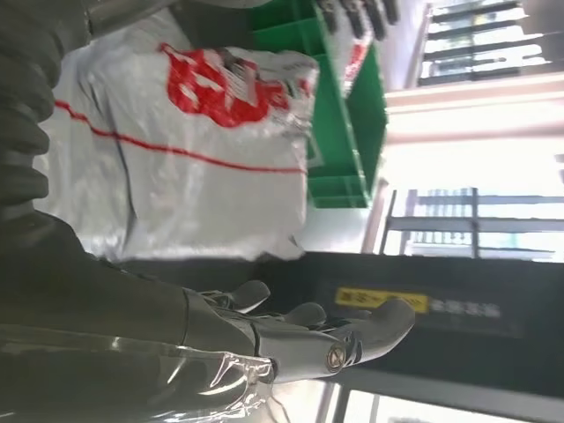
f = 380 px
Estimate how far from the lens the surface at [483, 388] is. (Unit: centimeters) Maybe 34 centimeters.
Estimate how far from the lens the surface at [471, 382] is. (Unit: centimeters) 35 centimeters, roughly.
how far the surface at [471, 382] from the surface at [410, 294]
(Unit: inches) I get 5 inches.
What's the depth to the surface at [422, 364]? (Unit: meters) 0.37 meters or so.
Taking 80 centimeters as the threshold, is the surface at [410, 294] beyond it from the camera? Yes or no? No.
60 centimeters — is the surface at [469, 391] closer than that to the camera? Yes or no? Yes.
